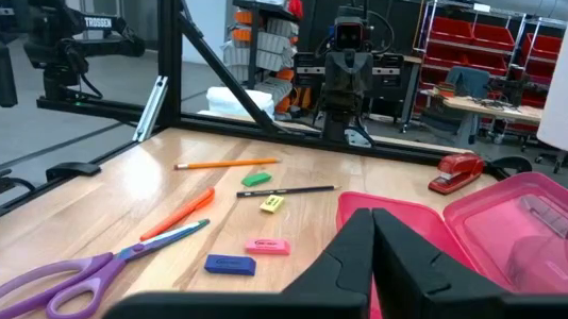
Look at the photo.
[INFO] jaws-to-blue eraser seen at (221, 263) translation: 12.8 centimeters to the left, then 16.2 centimeters down, then 19.6 centimeters forward
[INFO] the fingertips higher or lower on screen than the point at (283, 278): Higher
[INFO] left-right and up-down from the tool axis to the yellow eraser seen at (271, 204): 10.2 centimeters to the left, then 17.0 centimeters down
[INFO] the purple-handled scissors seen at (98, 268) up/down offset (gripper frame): 14.5 centimeters down
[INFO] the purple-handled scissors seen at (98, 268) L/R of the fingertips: Left
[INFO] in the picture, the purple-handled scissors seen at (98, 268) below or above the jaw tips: Below
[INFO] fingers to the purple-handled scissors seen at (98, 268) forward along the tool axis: 16.4 centimeters
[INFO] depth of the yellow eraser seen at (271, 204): 48.6 centimeters
